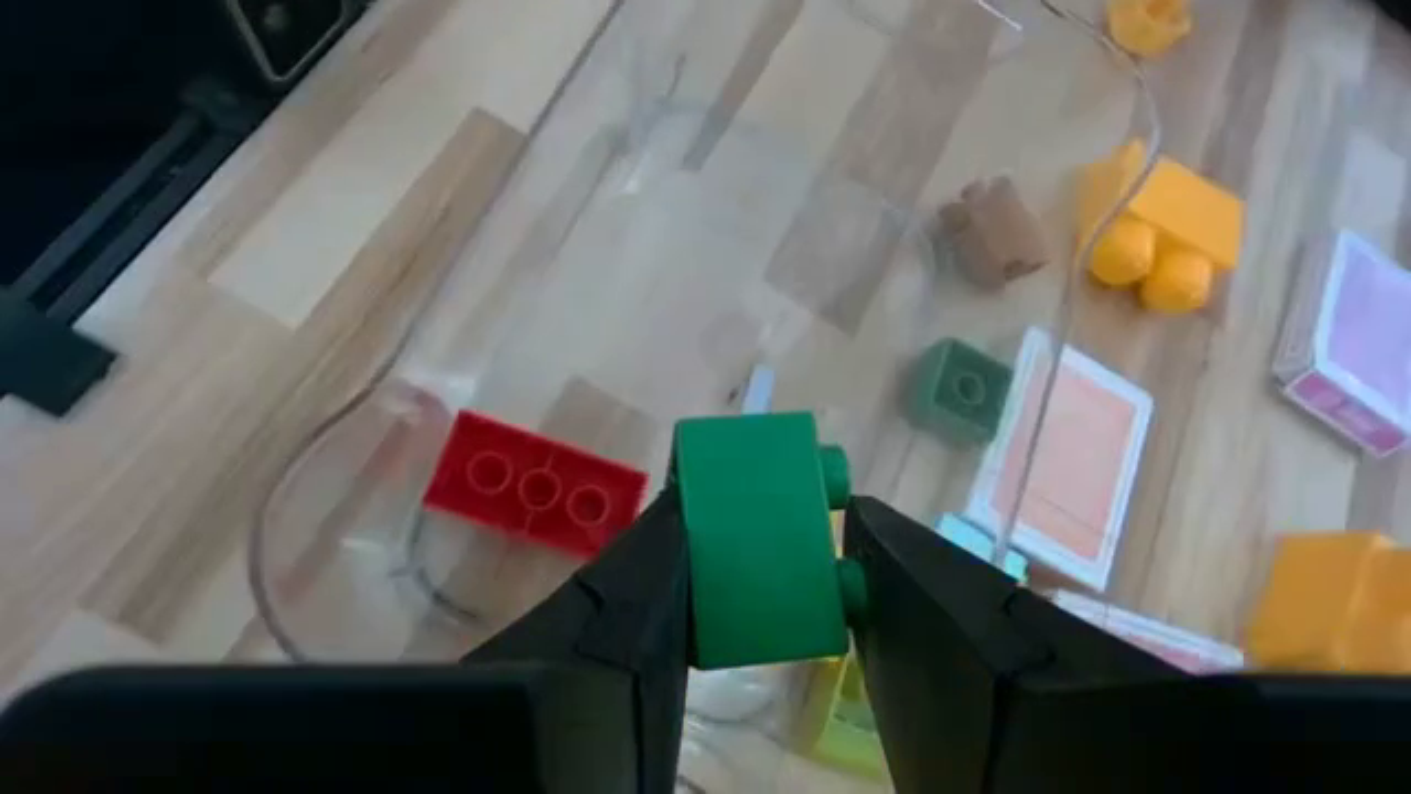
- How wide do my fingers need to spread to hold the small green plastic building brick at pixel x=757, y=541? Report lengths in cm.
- 1.8 centimeters.
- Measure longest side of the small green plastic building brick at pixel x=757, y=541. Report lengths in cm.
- 3.1 centimeters.
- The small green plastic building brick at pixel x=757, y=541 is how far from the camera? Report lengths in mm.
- 89 millimeters.
